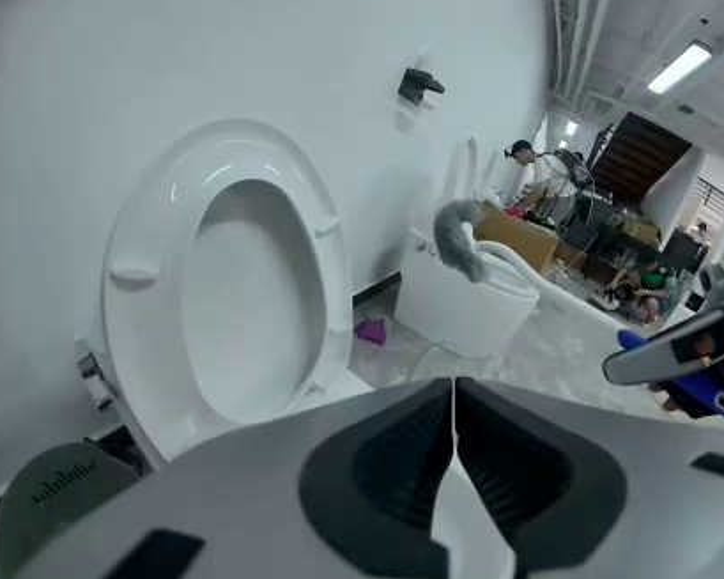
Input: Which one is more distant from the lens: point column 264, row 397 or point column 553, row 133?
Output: point column 553, row 133
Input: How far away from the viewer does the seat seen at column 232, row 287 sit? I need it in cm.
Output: 37.4
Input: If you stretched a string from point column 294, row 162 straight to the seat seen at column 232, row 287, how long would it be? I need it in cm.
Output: 18.6
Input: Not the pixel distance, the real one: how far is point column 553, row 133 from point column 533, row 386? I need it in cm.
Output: 523.2
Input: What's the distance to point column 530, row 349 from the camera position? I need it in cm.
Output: 142.4
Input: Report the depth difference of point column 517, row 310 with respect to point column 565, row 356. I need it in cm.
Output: -33.5
